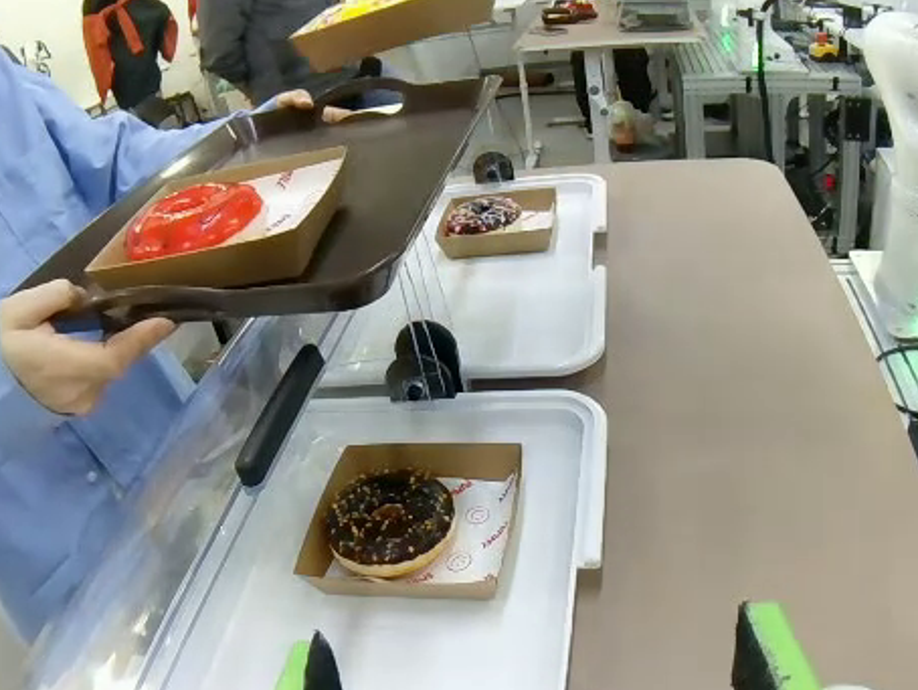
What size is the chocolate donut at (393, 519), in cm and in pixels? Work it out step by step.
Physical span ≈ 9.2 cm
Opposite edges: (326, 524), (453, 524)
Span in the image = 453 - 326 = 127 px
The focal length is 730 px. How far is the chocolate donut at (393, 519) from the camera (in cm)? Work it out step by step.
Distance = focal length · physical span / span in the image = 730 · 9.2 / 127 = 52.9 cm
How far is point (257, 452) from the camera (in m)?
0.314
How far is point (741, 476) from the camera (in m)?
0.527
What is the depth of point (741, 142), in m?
2.611
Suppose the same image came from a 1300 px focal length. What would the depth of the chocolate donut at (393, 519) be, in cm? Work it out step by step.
Distance = focal length · physical span / span in the image = 1300 · 9.2 / 127 = 94.2 cm
